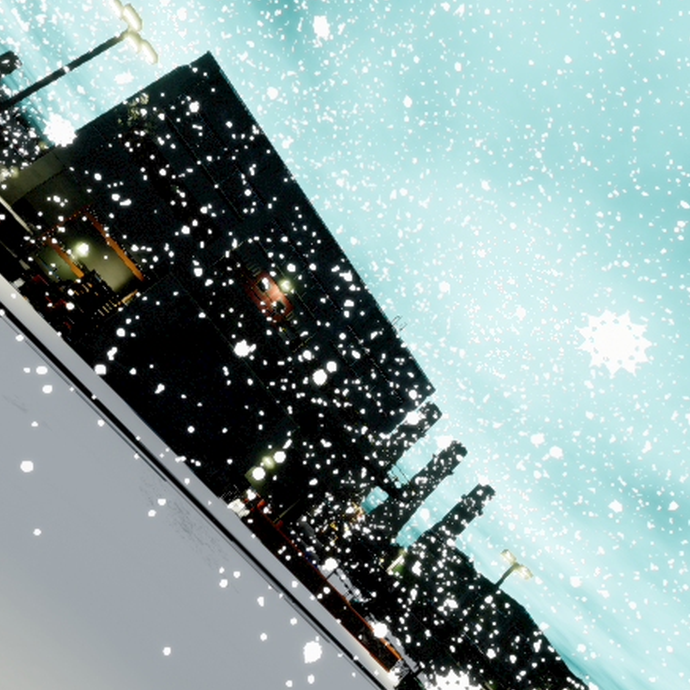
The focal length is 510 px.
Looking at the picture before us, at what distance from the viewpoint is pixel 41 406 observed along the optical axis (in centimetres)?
1200

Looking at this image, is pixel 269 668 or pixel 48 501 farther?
pixel 269 668

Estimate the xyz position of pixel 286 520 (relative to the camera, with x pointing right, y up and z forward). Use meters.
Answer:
(-3.89, -11.69, 32.69)

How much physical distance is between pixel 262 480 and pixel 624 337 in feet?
108

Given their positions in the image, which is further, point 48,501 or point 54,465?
point 54,465

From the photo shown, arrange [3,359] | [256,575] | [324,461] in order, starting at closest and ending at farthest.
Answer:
[3,359] → [256,575] → [324,461]

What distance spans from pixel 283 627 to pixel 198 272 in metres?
12.3

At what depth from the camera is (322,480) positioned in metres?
32.2

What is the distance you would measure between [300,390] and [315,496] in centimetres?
729

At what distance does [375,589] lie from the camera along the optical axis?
248 feet

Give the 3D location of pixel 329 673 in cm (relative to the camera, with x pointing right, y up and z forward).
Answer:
(-54, -1091, 1595)

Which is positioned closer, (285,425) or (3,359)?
(3,359)

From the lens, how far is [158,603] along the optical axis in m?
8.76

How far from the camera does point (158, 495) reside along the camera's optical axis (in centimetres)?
1502

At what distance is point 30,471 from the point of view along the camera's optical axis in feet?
28.2

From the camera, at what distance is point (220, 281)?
3020 cm

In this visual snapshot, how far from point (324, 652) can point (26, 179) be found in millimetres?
26181

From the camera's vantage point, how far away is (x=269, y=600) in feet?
54.9

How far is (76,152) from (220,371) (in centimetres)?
1429

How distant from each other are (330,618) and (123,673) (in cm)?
2054

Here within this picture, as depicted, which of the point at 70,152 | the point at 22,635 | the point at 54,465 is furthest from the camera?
the point at 70,152

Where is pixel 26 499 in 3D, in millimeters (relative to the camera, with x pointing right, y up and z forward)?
(-4868, -2386, 7639)

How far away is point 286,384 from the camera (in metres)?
32.3
